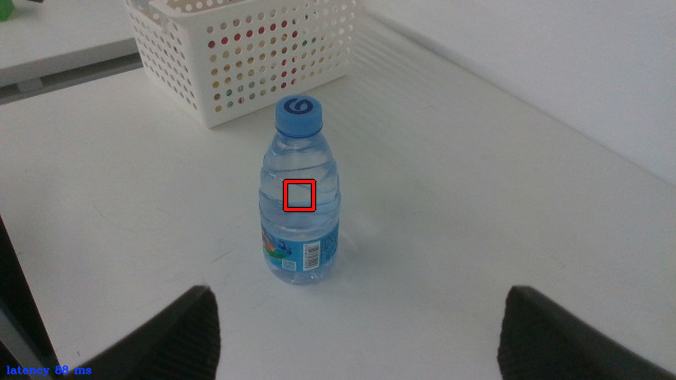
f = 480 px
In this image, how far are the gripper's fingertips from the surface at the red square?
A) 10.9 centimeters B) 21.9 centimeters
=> B
